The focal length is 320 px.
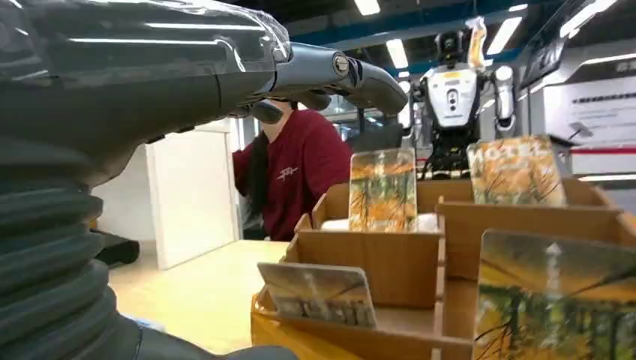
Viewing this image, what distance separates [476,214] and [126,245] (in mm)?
573

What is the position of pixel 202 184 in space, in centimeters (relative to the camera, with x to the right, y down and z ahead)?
(-22.0, 0.4, 58.3)

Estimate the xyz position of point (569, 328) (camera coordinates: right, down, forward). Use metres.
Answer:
(0.087, 0.052, 0.112)

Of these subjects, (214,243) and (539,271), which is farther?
(214,243)

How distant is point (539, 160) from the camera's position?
8.14 inches

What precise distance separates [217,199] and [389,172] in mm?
451

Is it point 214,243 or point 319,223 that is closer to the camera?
point 319,223

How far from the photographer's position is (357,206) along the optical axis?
0.816 feet

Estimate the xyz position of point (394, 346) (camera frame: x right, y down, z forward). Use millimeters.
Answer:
(30, 70, 135)

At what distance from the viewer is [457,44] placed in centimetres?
197.1

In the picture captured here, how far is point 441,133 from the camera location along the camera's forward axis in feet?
6.35

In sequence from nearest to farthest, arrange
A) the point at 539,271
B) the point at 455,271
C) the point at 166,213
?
1. the point at 539,271
2. the point at 455,271
3. the point at 166,213

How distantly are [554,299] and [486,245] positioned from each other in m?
0.03

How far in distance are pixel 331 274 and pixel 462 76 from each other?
1959 millimetres

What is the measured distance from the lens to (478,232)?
0.663 feet

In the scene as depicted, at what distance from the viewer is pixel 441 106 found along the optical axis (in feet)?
6.08

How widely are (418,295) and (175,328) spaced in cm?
24.8

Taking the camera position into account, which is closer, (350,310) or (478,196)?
(350,310)

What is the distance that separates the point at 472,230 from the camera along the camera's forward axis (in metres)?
0.20

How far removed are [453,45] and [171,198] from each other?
200.1cm

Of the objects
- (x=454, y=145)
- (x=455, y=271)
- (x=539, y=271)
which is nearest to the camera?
(x=539, y=271)

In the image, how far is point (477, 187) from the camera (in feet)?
0.71

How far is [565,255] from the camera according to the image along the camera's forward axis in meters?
0.12
